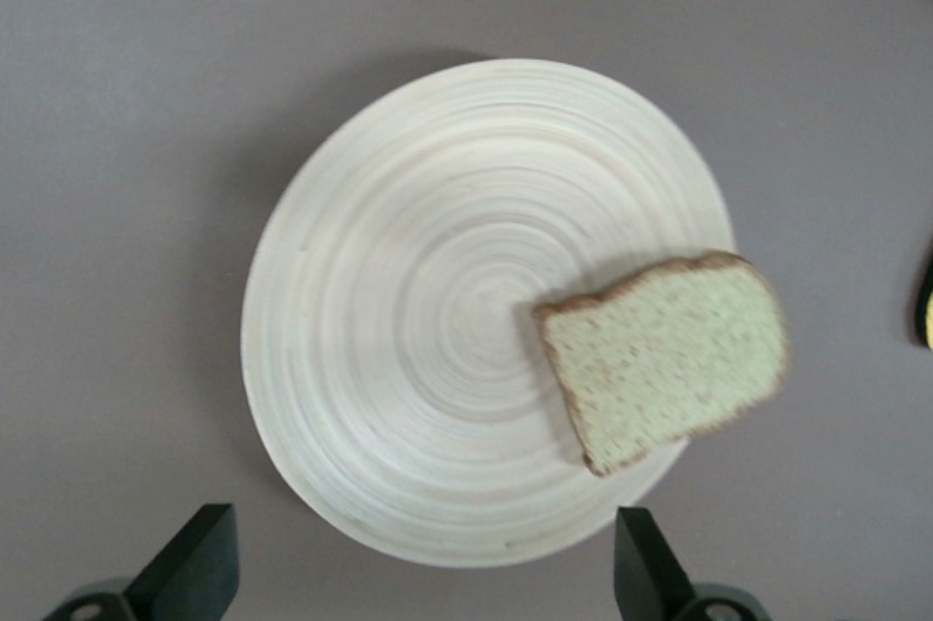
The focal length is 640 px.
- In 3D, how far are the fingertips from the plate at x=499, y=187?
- The plate at x=499, y=187 is 0.249 meters away.
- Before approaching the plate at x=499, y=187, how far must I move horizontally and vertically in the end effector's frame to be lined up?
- Move 0.030 meters to the right and 0.110 meters up.
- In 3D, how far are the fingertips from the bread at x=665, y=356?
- The bread at x=665, y=356 is 0.275 meters away.
